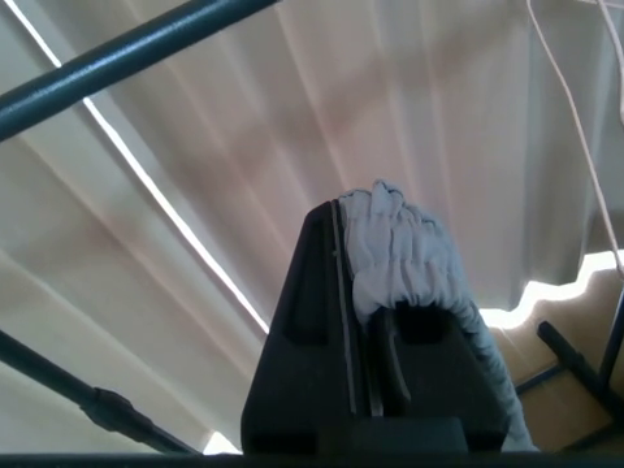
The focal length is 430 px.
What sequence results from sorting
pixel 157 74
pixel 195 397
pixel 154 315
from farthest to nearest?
1. pixel 195 397
2. pixel 154 315
3. pixel 157 74

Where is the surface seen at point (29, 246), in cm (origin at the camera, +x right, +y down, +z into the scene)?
(-41.8, 1.8, 62.7)

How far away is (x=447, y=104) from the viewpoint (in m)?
0.709

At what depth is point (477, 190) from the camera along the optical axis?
866 millimetres

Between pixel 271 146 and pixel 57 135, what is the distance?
0.935 ft

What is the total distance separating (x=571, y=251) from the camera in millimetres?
1097

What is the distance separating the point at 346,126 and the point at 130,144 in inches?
12.70

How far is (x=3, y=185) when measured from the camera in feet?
1.886

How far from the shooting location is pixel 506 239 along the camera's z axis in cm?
98.6

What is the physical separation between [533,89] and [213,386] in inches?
36.59

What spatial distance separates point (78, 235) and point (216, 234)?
21.2 cm

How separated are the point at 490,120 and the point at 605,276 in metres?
0.744

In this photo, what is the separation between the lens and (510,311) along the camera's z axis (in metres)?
1.180

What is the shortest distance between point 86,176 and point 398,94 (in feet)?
1.562

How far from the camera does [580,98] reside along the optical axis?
787mm

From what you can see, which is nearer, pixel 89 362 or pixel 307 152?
pixel 307 152

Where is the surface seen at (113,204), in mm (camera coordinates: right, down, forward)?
(-295, -44, 632)

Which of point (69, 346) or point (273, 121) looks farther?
point (69, 346)

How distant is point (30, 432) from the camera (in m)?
0.934

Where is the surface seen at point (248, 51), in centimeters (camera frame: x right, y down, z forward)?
(-8.3, -24.1, 55.7)

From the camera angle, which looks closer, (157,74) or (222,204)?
(157,74)

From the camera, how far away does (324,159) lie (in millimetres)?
711

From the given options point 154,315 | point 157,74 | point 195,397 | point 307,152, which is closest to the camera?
point 157,74
